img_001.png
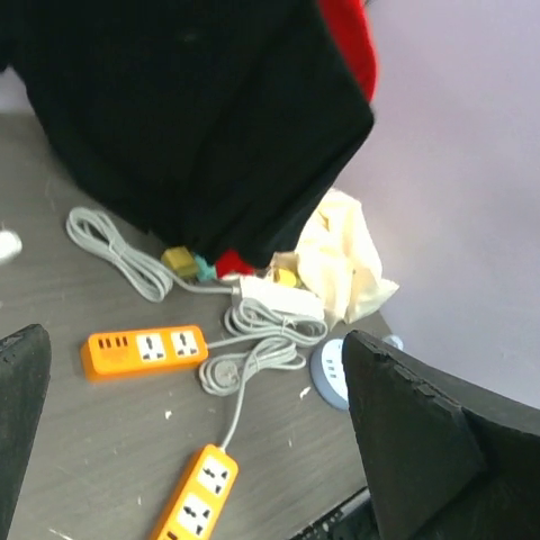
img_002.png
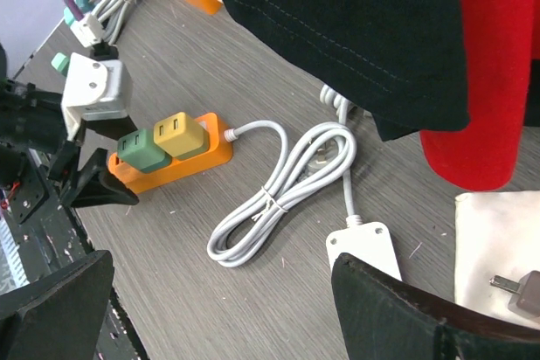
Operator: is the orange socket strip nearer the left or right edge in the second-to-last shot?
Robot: left
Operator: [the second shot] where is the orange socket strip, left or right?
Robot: left
